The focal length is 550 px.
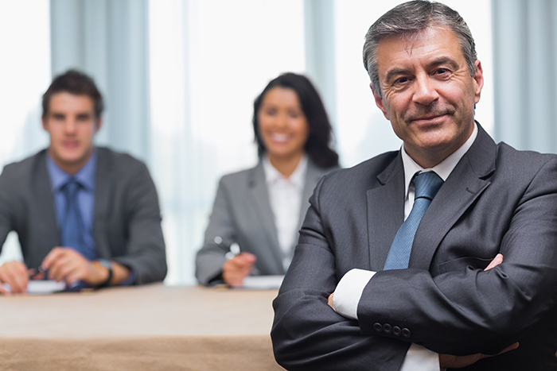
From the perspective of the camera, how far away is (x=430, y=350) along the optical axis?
1.05 m

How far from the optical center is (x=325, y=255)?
4.38 feet

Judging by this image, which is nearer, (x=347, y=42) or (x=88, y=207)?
(x=88, y=207)

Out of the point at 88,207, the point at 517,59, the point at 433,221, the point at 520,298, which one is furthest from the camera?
the point at 517,59

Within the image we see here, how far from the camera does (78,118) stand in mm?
2674

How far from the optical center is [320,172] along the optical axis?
2.67 metres

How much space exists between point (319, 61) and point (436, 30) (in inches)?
121

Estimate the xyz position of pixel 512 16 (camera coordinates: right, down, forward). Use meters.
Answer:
(1.72, -1.25, 4.07)

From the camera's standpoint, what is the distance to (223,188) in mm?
2662

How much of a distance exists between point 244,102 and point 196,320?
9.75 feet

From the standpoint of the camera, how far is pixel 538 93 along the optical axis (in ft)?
13.4

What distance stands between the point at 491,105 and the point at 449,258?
333cm

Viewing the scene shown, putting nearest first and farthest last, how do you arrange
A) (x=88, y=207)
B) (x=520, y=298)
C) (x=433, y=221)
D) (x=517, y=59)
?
(x=520, y=298)
(x=433, y=221)
(x=88, y=207)
(x=517, y=59)

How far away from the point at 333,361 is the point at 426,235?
330 mm

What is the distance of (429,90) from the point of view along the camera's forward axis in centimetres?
117

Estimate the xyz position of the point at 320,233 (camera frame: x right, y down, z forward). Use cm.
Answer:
(10, 12, 139)

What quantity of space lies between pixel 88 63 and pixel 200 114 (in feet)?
3.15

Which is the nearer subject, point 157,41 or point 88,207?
point 88,207

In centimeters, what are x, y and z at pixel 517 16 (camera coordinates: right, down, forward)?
(176, -125, 408)

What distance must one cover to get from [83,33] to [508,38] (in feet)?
10.5

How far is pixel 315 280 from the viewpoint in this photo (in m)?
1.28

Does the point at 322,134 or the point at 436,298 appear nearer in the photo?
the point at 436,298

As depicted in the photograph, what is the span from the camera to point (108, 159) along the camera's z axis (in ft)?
9.03
